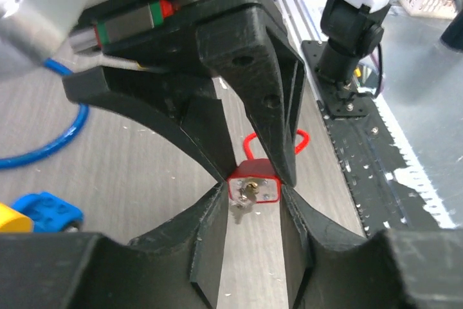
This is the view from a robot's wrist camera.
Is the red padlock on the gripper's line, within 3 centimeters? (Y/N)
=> Y.
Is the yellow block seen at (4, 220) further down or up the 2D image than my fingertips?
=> Down.
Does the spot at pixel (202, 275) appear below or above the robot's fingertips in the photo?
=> Below.
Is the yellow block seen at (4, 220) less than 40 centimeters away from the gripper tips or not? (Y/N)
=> Y.
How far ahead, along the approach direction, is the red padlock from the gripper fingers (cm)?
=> Around 1.7 centimeters.
